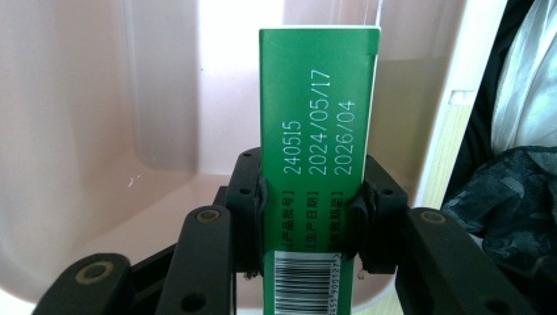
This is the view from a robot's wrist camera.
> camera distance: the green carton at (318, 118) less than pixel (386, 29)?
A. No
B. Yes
B. Yes
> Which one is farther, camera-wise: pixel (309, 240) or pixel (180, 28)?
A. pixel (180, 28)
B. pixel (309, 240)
A. pixel (180, 28)
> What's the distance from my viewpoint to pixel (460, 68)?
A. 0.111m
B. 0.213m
B. 0.213m
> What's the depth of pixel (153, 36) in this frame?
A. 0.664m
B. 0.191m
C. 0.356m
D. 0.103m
B. 0.191m
